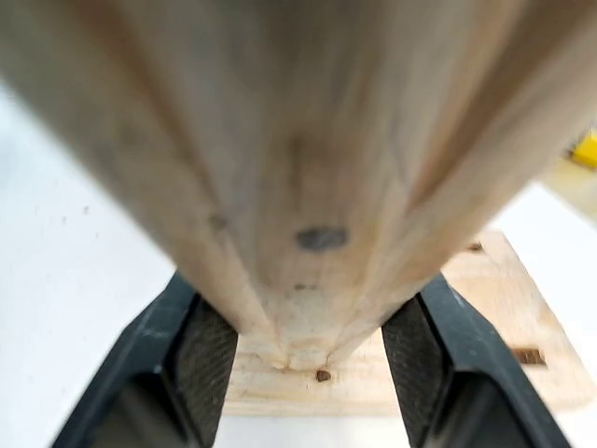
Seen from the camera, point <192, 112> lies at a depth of 34 mm.
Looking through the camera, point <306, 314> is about 68 mm away.
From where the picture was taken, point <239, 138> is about 36 mm away.
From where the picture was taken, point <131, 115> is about 34 mm away.
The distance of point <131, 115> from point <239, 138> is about 13 mm.
